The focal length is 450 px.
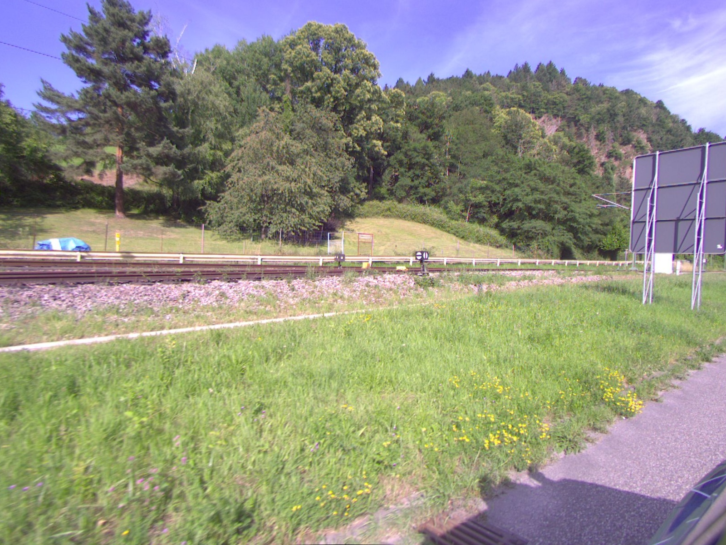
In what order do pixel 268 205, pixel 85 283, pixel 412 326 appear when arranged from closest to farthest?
pixel 412 326, pixel 85 283, pixel 268 205

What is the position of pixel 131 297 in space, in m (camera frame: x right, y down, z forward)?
(-3.94, 0.41, 7.49)

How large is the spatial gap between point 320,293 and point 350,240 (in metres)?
37.3

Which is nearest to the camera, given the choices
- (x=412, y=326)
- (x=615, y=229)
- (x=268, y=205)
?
(x=412, y=326)

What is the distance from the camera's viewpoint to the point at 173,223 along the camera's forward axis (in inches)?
1573

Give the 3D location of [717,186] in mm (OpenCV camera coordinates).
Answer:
(10017, -2329, 13174)

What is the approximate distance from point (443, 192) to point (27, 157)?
53.5 m

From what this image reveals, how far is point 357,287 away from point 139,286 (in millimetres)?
5346

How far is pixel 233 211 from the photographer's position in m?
39.4

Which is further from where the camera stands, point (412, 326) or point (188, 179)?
point (188, 179)

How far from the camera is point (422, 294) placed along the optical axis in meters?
12.7

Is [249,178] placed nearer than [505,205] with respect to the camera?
Yes

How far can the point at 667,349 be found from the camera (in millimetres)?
7294

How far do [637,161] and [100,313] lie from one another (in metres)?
15.6

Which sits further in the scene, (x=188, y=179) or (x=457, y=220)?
(x=457, y=220)

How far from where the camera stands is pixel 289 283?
10567mm

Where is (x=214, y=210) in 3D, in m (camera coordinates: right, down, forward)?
(-12.22, -4.91, 36.43)

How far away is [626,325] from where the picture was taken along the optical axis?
8.77 m

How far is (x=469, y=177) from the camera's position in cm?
6808

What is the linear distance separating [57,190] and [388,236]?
32.8m

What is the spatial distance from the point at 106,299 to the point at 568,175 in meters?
60.1

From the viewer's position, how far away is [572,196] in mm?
58401

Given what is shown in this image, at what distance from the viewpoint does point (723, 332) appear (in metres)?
9.77
